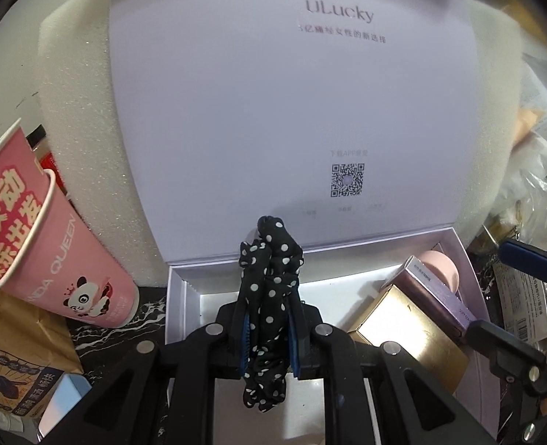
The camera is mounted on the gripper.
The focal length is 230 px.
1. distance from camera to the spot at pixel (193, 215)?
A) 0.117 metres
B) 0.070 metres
A
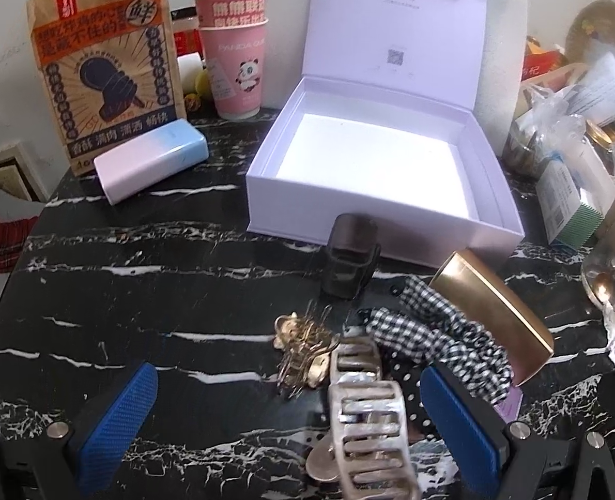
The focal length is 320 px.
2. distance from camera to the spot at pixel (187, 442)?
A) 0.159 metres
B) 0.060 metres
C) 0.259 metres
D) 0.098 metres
A
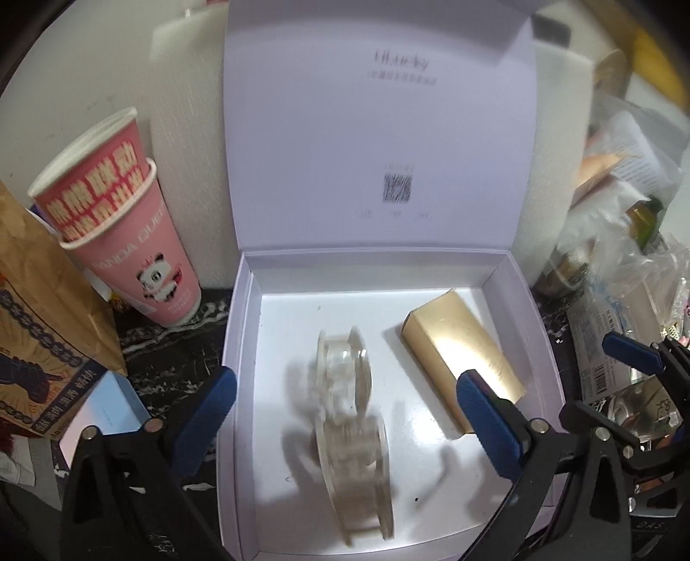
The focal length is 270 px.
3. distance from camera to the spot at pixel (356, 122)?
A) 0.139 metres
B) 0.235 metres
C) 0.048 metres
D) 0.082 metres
A
